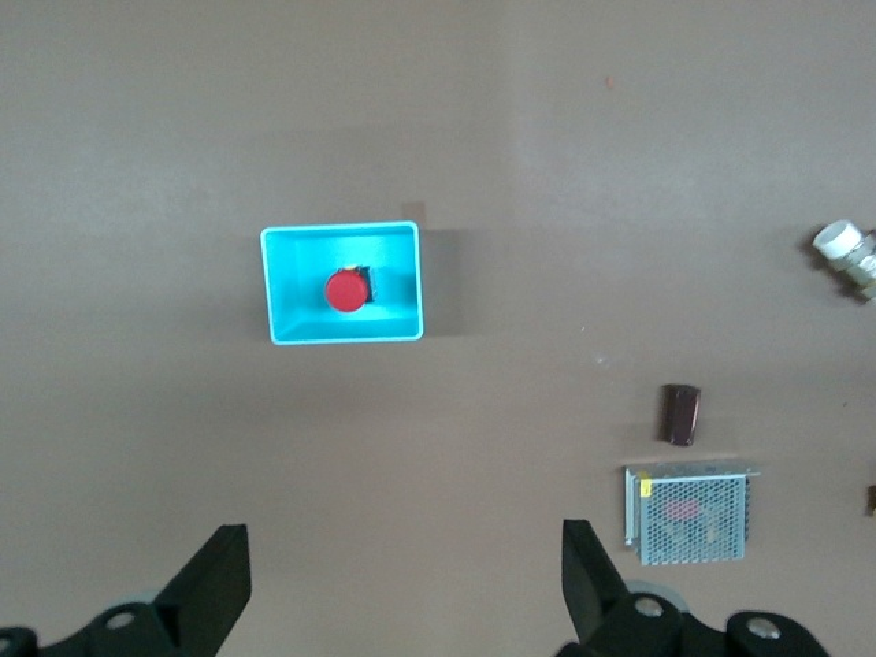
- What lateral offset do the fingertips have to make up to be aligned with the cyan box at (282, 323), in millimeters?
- left: 145 millimeters
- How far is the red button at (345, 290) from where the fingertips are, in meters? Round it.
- 0.34 meters
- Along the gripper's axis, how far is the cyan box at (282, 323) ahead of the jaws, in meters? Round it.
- 0.35 meters
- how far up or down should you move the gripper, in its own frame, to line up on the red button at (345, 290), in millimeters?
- up: 74 millimeters
